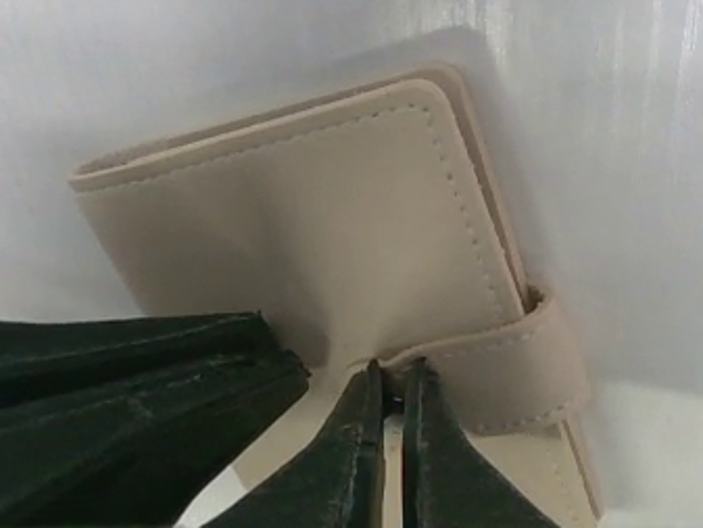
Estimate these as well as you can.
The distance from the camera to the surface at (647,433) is 15.1 cm.
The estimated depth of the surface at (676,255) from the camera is 13.0 cm.
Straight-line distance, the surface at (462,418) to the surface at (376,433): 3.6 cm.
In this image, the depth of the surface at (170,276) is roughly 15.4 cm.
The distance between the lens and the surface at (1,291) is 19.2 cm.
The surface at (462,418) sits 14.8 cm from the camera.
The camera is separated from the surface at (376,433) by 11.6 cm.
